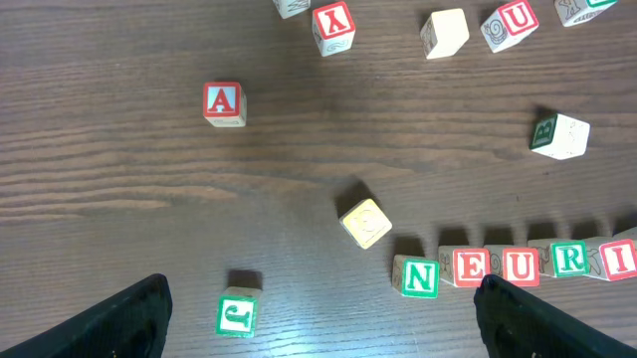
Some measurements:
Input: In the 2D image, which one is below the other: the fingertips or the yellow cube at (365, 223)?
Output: In the 2D image, the fingertips are below the yellow cube at (365, 223).
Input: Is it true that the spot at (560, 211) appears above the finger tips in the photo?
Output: Yes.
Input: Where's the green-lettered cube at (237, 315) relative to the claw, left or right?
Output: For the green-lettered cube at (237, 315), it's left.
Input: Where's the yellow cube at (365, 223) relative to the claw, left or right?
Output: For the yellow cube at (365, 223), it's right.
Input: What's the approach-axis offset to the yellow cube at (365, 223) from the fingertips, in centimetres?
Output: Close to 14.8 centimetres.
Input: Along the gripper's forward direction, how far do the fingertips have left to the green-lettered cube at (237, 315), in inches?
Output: Roughly 4.1 inches ahead of the tips.
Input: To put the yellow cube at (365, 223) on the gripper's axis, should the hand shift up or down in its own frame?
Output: It's down.
